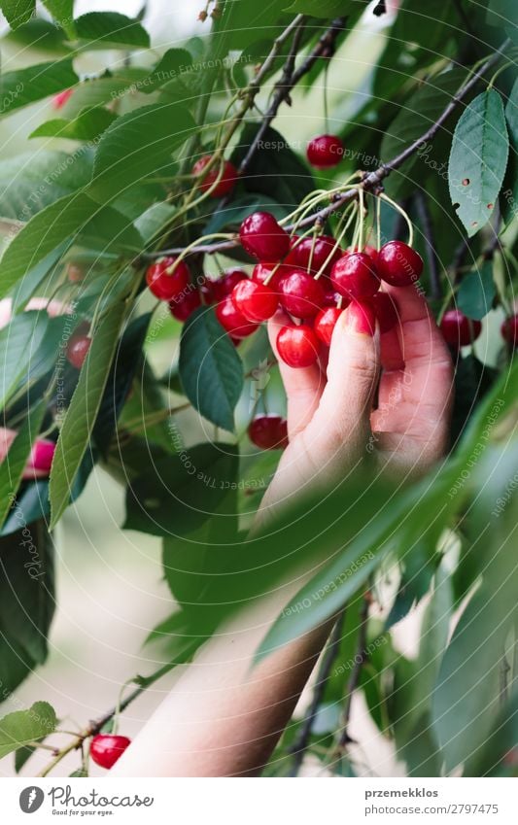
A grasp on the red cherry at column 263, row 237 requires a jaw opening of about 22 millimetres.
Relative to the camera, the green leaf at column 84, row 411 sits at a depth of 504 millimetres.
